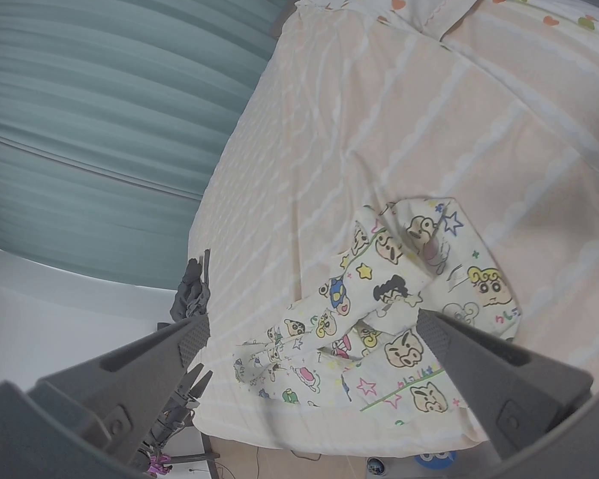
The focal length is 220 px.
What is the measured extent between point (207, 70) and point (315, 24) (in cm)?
117.5

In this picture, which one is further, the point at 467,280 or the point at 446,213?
the point at 446,213

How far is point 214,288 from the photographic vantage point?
0.922m

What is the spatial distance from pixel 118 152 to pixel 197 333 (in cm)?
191.2

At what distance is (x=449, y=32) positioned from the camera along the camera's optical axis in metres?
0.197

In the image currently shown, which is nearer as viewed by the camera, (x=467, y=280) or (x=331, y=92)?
(x=467, y=280)

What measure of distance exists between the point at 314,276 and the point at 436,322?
324 mm

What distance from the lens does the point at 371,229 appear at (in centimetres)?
23.5

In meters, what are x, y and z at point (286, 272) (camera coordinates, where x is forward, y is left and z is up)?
(0.478, 0.028, -0.071)

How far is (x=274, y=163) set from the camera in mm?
612

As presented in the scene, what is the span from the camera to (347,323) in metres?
0.292

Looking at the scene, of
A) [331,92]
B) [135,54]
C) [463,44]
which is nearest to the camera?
[463,44]

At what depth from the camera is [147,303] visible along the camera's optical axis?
2.452 metres

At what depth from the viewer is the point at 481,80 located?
155 mm

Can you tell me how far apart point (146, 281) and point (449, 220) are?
312.4cm

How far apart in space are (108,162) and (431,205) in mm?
2029

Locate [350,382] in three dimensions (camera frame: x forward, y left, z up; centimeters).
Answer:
(25.8, -6.2, -18.4)

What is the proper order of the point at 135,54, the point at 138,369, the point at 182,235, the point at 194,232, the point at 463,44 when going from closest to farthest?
the point at 138,369 < the point at 463,44 < the point at 135,54 < the point at 194,232 < the point at 182,235

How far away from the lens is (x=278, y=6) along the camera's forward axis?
3.064 feet

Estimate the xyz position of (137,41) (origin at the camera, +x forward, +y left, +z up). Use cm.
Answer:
(81.8, 99.9, 113.6)

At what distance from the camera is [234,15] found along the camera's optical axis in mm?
912

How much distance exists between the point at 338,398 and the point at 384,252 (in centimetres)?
24.1
